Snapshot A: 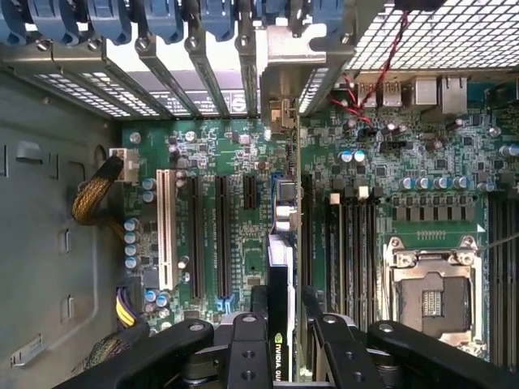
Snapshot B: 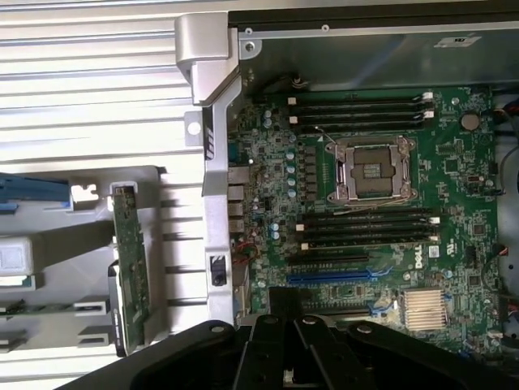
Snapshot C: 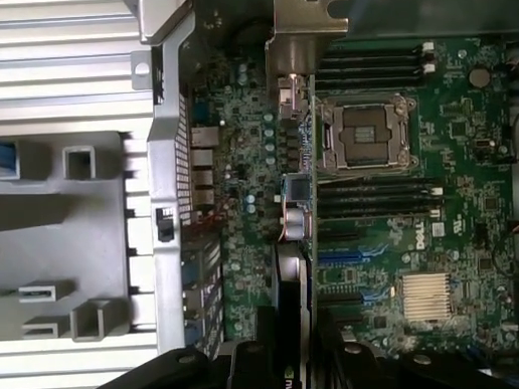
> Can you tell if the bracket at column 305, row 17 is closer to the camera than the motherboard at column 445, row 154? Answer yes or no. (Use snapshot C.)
yes
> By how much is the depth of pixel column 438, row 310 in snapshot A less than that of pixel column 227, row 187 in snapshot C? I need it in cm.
14
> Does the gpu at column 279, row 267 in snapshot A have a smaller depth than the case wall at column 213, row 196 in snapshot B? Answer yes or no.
yes
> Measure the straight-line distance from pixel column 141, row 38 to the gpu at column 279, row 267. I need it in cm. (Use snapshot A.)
11
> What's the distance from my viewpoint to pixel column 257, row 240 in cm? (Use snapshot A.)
24
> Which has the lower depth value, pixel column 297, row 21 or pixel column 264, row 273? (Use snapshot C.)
pixel column 297, row 21
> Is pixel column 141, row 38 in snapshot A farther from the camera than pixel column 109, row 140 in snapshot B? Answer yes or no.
no
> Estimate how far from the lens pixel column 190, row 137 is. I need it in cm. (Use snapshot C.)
35
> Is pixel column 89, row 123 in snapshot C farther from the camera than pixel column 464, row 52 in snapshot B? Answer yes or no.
yes
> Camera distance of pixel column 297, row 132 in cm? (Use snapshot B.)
35
